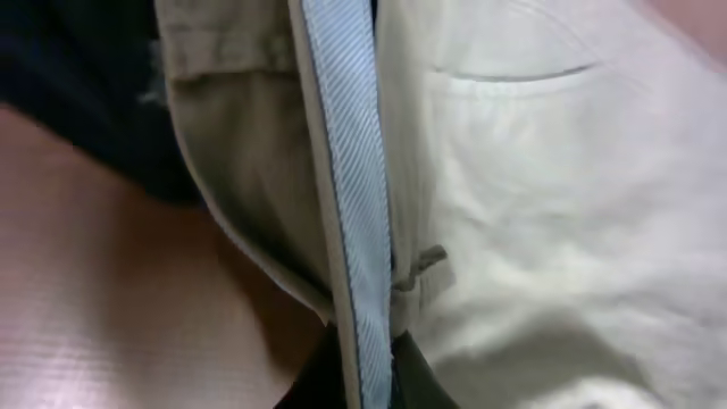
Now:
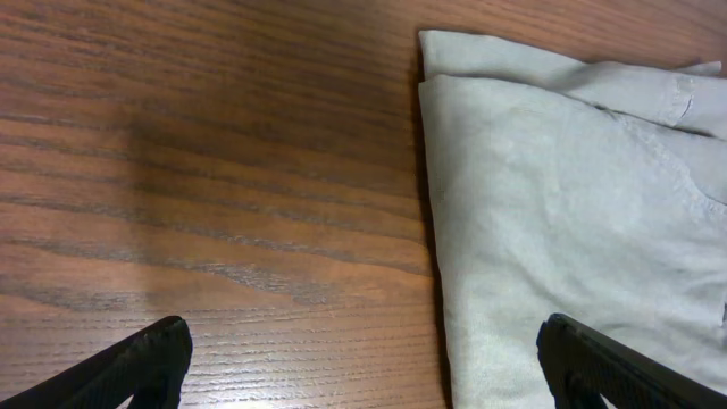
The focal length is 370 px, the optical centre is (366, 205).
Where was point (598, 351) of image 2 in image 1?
on the gripper
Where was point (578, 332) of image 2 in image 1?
on the gripper
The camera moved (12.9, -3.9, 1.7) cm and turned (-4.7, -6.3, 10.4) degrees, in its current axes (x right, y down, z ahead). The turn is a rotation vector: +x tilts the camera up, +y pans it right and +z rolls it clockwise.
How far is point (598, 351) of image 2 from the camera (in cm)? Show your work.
Same point in image 1: it moves with the camera, so can't triangulate
Depth by eye: about 7.5 cm
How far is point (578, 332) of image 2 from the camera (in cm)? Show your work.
Same point in image 1: it moves with the camera, so can't triangulate
Depth by eye: about 8.3 cm
